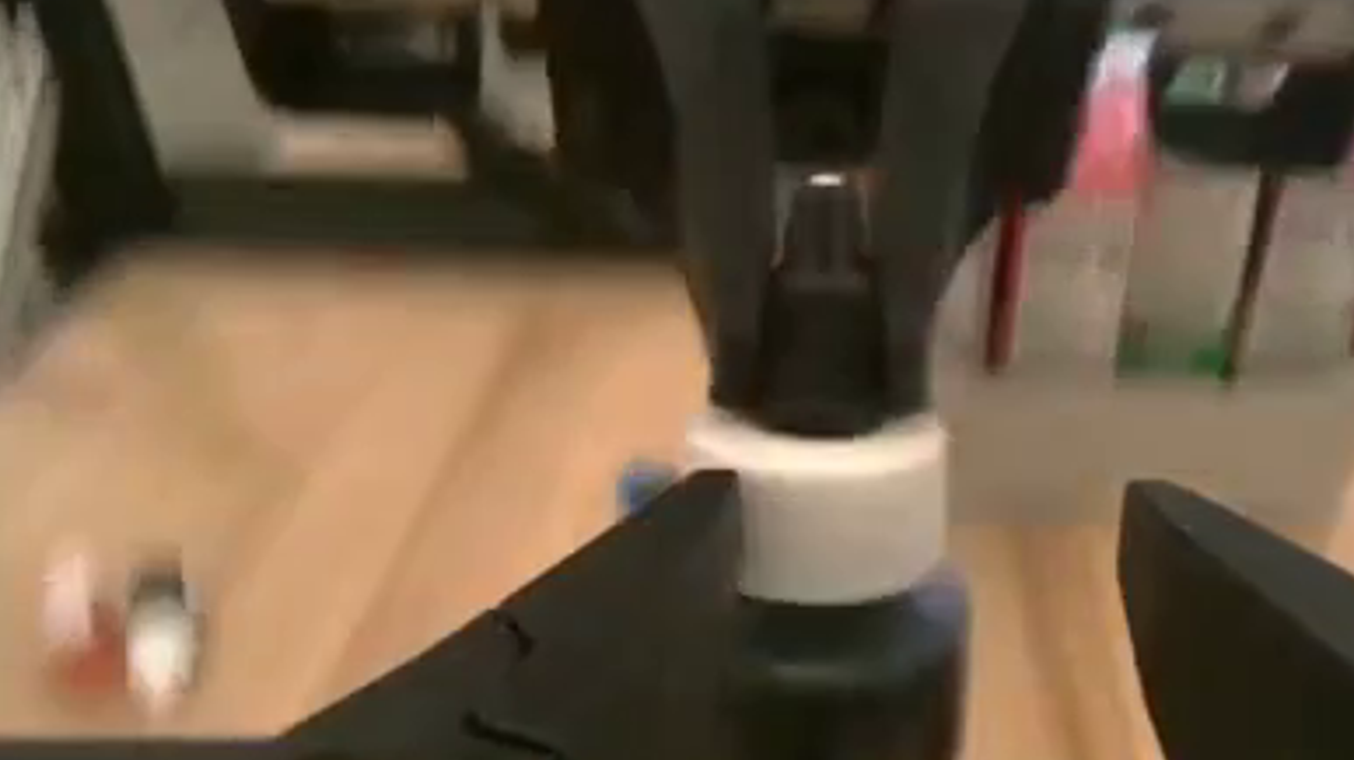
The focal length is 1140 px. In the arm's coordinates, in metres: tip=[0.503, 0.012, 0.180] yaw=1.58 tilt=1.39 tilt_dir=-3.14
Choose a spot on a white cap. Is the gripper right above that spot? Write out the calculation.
White cap: pixel (841, 495)
Spot straight below the gripper: (950, 562)
Error right in the picture ~ -0.011 m
Error up in the picture ~ 0.000 m
Picture right, in the arm's axes = (cos(yaw), sin(yaw)) = (cos(1.58), sin(1.58)) = (-0.009, 1.000)
Picture up, in the arm's axes = (-sin(yaw), cos(yaw)) = (-1.000, -0.009)
Move = error right * picture right + error up * picture up = -0.011 * (-0.009, 1.000) + 0.000 * (-1.000, -0.009) = (0.000, -0.011) m
Target = tip + move = (0.503, 0.012) + (0.000, -0.011) = (0.503, 0.001) m
Length of the move = sqrt(0.000**2 + (-0.011)**2) = 0.011 m
Lined up (within 0.02 m)? 0.011 < 0.02, so yes
